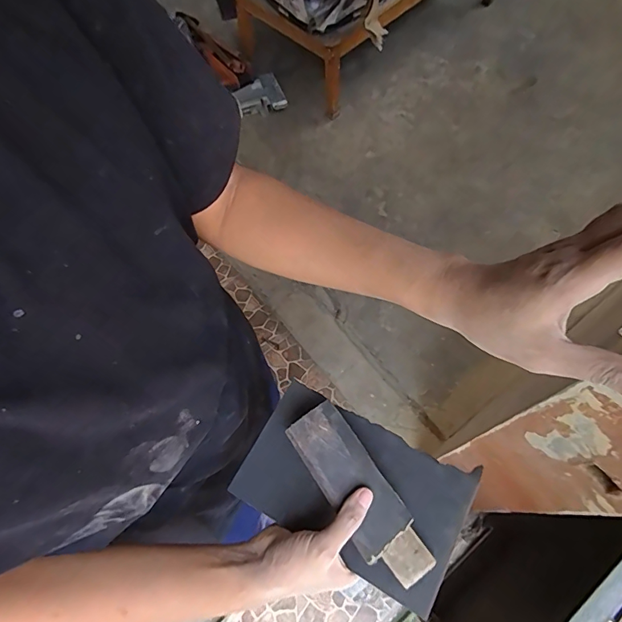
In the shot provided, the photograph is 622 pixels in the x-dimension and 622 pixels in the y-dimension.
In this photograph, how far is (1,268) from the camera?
0.686ft

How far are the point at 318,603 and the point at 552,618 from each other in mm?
596

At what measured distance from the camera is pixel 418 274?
32.1cm

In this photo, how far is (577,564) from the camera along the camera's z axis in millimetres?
909

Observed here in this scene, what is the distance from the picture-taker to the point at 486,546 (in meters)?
1.038

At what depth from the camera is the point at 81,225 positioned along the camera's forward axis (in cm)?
24.1

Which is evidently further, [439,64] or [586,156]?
[439,64]

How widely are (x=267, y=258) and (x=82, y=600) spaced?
0.325 m

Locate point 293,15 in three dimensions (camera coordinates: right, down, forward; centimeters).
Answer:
(-6.5, -106.6, 154.5)

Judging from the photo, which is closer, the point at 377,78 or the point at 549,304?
the point at 549,304

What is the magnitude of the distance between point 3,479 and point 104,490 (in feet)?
0.286

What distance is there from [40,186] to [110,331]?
10.5 centimetres

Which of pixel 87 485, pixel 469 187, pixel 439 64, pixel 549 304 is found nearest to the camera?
pixel 549 304

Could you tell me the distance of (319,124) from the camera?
1834 mm

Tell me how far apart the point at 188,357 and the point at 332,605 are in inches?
45.00

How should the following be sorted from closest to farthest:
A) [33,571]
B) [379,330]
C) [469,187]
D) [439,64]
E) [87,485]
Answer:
[87,485] → [33,571] → [379,330] → [469,187] → [439,64]

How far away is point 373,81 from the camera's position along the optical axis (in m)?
1.897

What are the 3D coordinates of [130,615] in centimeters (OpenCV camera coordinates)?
(-14.9, 25.2, 35.5)

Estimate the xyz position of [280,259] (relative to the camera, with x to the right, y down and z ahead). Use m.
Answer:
(-0.028, -0.047, 0.390)

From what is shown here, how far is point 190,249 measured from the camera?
354 mm

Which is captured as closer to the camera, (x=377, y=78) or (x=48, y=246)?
(x=48, y=246)

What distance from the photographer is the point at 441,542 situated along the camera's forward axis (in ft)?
1.389

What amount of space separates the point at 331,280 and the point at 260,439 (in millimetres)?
206
